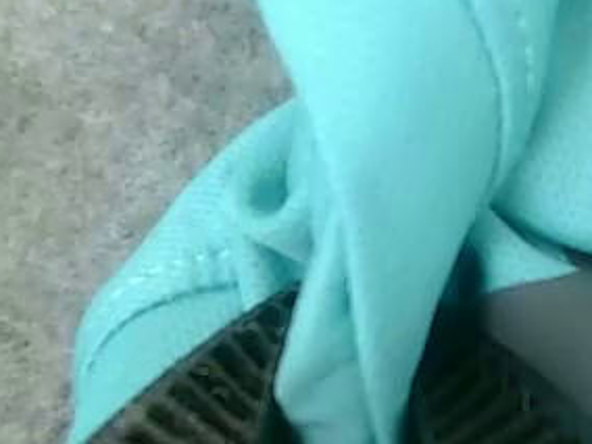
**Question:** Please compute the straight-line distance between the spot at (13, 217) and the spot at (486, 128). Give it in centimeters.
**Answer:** The distance is about 6.4 cm.

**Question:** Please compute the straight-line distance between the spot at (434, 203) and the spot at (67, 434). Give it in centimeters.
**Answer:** The distance is about 6.3 cm.

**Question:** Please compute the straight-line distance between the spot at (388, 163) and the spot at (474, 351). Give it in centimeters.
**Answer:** The distance is about 2.9 cm.

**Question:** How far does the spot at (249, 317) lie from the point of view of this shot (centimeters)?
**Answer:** 11.5 cm, roughly.

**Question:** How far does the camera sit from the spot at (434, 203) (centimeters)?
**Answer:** Approximately 10.2 cm.

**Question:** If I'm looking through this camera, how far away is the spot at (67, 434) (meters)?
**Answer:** 0.133 m from the camera.

